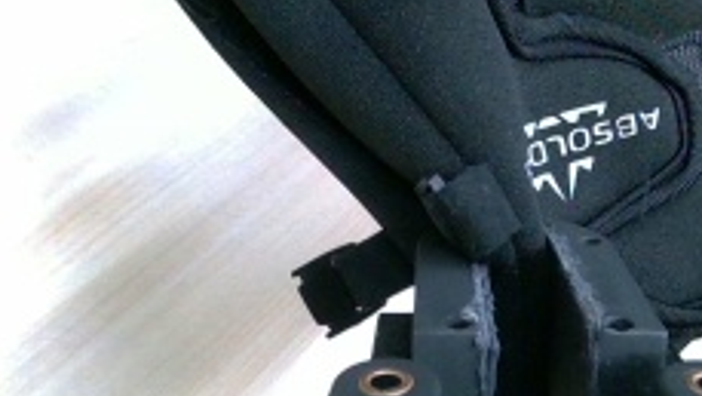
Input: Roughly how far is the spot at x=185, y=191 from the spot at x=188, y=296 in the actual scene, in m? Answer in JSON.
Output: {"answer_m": 0.036}
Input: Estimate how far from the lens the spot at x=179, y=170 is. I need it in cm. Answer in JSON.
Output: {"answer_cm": 23.0}
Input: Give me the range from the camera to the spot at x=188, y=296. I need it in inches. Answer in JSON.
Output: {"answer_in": 8.3}
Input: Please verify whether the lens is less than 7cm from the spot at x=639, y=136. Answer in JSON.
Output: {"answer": false}
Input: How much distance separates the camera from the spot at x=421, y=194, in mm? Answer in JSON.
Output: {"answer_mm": 92}
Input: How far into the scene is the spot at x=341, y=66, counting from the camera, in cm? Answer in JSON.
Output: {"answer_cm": 9.1}
